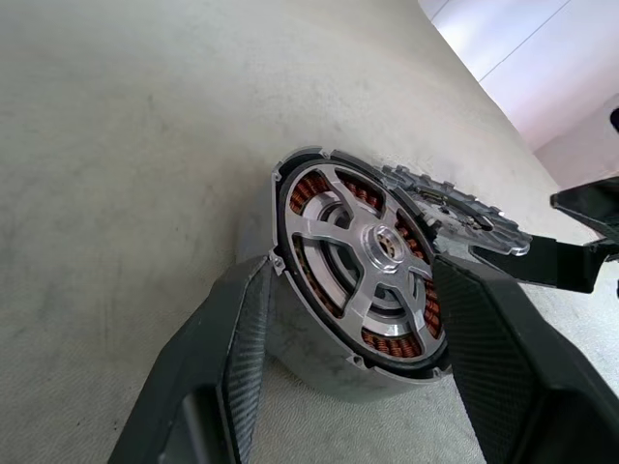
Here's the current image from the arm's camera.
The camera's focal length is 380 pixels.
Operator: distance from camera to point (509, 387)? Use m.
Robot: about 0.062 m
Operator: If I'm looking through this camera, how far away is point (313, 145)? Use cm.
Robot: about 17.1 cm
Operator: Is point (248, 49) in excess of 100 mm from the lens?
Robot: yes
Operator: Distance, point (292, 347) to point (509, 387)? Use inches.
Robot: about 1.8 in
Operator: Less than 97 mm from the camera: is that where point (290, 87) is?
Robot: no
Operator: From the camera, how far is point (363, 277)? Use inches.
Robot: about 4.8 in
